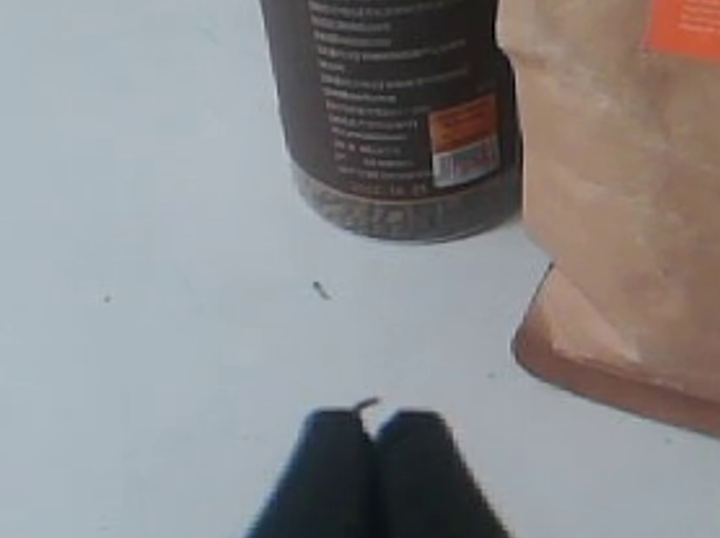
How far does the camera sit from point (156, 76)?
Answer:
Roughly 15.6 inches from the viewpoint.
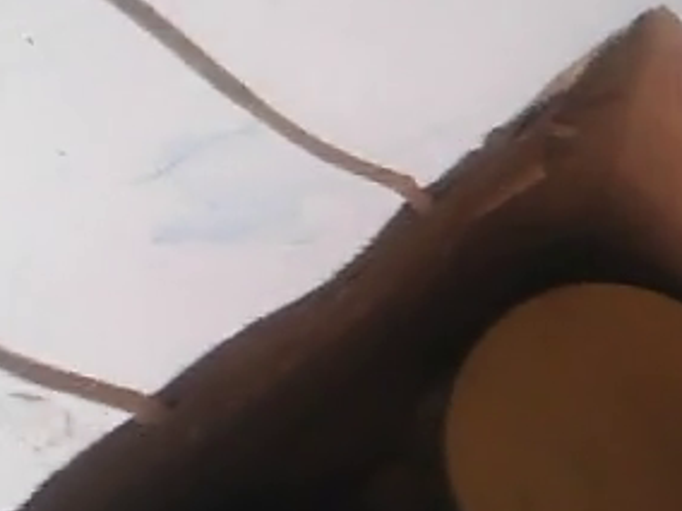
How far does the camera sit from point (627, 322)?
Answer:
Roughly 14.0 inches from the viewpoint.
